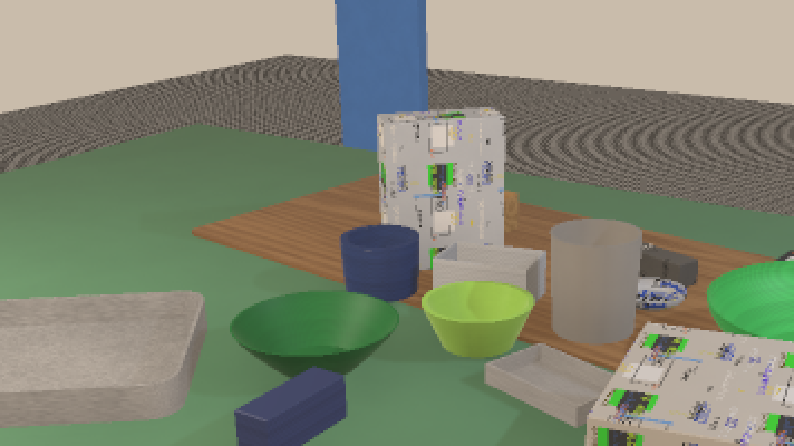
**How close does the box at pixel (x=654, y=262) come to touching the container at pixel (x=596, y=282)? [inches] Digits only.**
2.7

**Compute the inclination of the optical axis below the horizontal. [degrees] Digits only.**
17

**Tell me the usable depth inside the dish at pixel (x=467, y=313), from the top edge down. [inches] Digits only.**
1.0

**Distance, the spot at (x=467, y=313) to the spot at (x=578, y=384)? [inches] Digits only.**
4.3

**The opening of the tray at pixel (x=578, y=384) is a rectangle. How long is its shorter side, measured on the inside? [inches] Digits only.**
1.7

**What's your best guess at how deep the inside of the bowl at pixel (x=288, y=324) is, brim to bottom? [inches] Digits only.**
1.1

